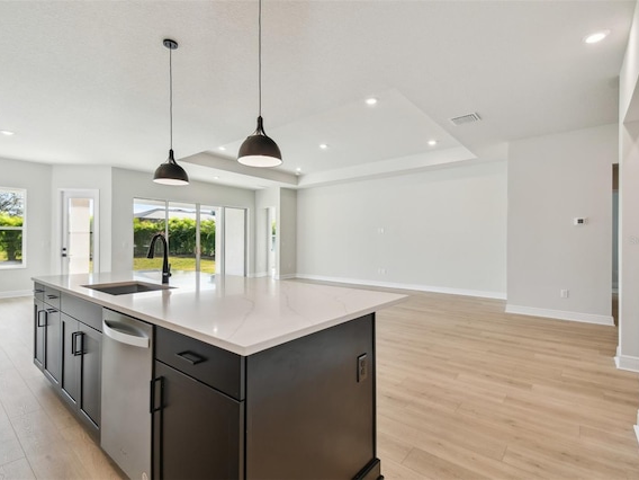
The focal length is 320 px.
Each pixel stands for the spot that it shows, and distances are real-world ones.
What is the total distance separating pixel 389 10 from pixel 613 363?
3.79 meters

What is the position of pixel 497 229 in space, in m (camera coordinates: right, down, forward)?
(3.60, -0.22, 6.65)

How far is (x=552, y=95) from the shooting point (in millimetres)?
3689

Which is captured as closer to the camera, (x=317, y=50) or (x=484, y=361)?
(x=317, y=50)

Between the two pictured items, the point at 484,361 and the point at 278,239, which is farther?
the point at 278,239

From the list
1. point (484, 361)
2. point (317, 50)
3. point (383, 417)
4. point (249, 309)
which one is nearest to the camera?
point (249, 309)

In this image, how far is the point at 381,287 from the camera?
315 inches

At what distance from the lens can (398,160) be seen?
23.7ft

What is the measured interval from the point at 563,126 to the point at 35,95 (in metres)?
6.71

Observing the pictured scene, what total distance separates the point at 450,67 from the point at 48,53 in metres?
3.59

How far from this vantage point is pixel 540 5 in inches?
89.6

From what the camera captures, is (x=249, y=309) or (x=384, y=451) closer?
(x=249, y=309)

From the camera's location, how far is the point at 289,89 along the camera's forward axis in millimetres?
3438

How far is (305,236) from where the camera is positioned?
9967 mm

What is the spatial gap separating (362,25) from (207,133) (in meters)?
3.13

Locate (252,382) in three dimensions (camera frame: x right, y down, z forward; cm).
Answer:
(-23, 48, 107)

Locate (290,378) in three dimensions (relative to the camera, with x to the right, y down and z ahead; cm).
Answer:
(-11, 52, 122)

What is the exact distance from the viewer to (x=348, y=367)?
1536 millimetres

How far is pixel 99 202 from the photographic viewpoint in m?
6.83

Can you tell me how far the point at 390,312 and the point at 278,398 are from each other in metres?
4.45

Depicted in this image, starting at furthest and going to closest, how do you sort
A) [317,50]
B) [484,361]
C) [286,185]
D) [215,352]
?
[286,185] → [484,361] → [317,50] → [215,352]

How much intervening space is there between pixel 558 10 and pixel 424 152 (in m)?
4.47

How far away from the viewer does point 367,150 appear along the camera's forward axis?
6540mm
